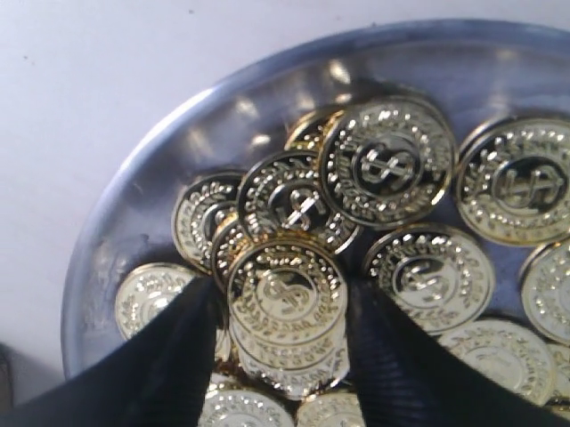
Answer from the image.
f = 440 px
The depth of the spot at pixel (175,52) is 110 millimetres.
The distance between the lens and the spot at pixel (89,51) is 112 millimetres.
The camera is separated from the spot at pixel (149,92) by 114 millimetres.
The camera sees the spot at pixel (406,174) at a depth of 106 millimetres.
